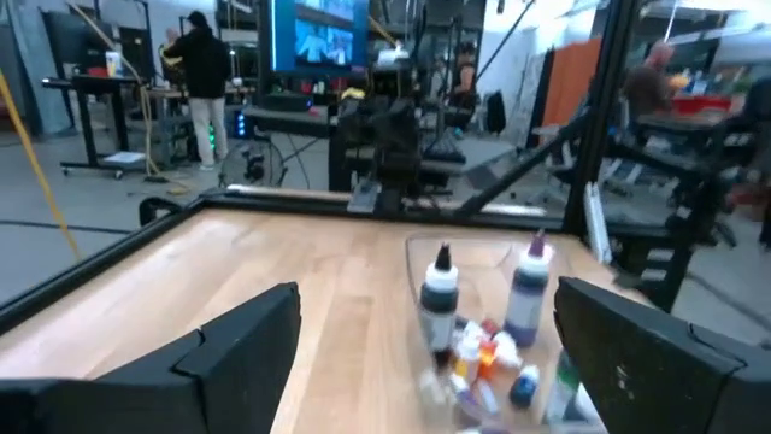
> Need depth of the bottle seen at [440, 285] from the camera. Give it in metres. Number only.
0.342
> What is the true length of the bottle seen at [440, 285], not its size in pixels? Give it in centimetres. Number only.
10.4
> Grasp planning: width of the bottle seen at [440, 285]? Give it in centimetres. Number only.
3.1
